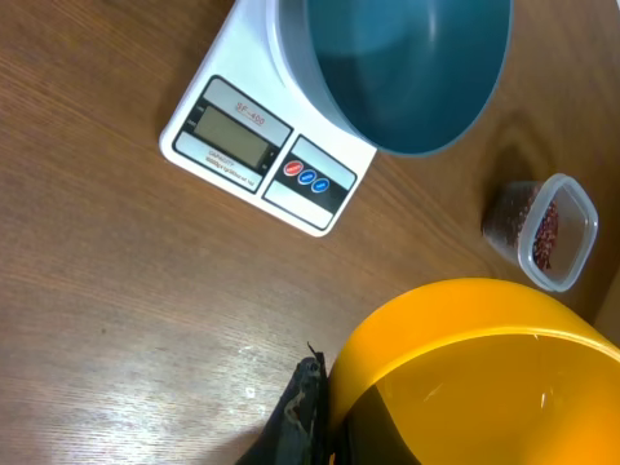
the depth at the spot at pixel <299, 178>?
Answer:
approximately 32.5 cm
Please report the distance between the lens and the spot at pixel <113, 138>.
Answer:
approximately 26.9 cm
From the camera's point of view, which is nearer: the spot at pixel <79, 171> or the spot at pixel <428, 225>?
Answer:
the spot at pixel <79, 171>
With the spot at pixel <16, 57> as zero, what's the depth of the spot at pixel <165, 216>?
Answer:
approximately 6.4 cm
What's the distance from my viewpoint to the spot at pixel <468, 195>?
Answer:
approximately 47.4 cm
